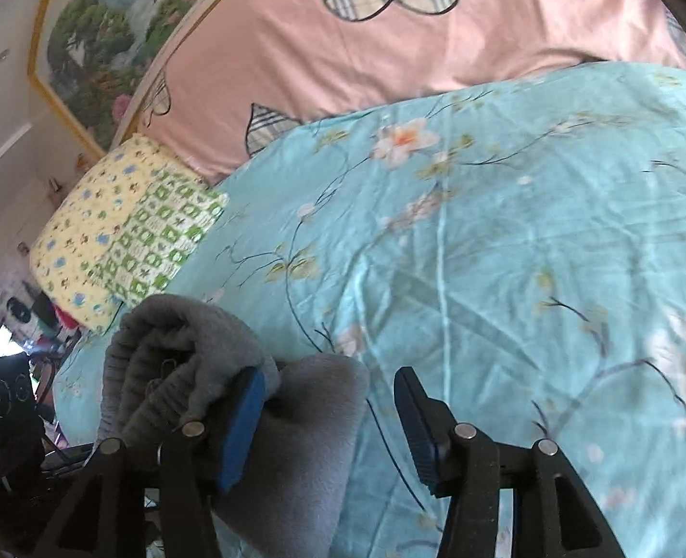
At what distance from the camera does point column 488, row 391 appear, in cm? 12.7 centimetres
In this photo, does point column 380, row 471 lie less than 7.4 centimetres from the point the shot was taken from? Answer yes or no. no
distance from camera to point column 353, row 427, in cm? 13.4 centimetres
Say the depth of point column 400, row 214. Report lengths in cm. 27.9 centimetres
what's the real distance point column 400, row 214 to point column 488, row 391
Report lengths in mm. 193 millimetres
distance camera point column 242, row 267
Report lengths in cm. 39.1 centimetres
